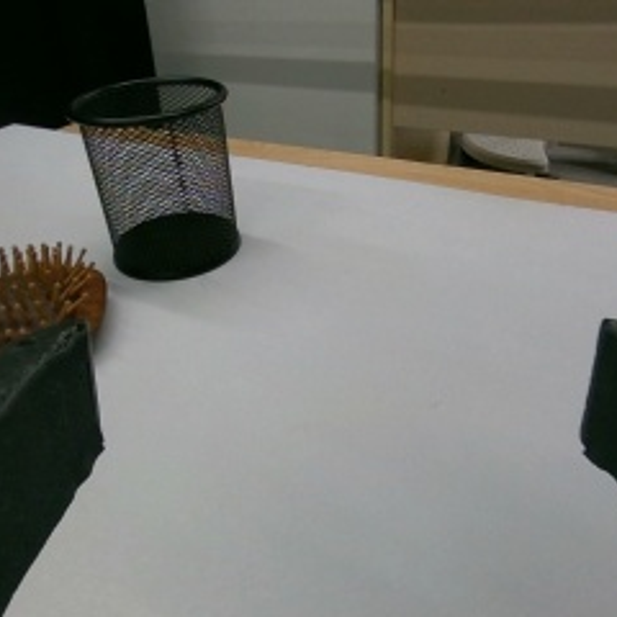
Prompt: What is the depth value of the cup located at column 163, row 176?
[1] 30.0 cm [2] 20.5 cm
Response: 1

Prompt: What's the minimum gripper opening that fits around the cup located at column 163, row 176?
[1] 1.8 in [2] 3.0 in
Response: 2

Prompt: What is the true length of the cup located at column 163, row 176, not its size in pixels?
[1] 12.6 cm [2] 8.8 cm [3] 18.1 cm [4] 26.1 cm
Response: 1

